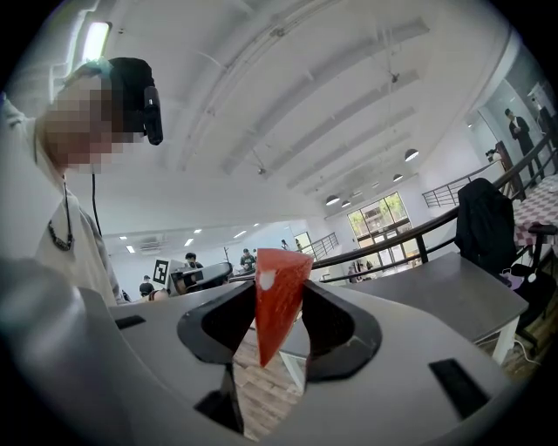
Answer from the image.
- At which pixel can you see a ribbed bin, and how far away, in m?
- Not found
